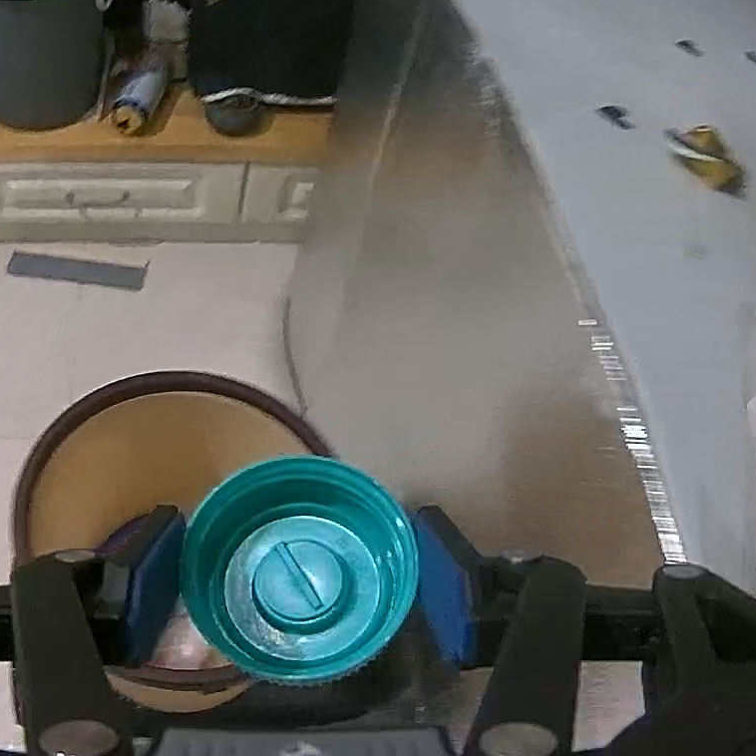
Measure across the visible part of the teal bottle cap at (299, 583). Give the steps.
True size ≈ 4.7 cm
Edges: (299, 457), (299, 682)
Apparent size = 682 - 457 = 225 px
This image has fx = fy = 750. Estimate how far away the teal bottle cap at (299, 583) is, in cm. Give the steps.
Distance = focal length × true size / apparent size = 750 × 4.7 / 225 = 15.7 cm
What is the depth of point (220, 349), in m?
1.225
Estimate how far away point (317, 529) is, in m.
0.158
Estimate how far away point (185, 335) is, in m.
1.229
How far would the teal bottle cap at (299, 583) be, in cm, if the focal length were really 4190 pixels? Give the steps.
Distance = focal length × true size / apparent size = 4190 × 4.7 / 225 = 87.5 cm
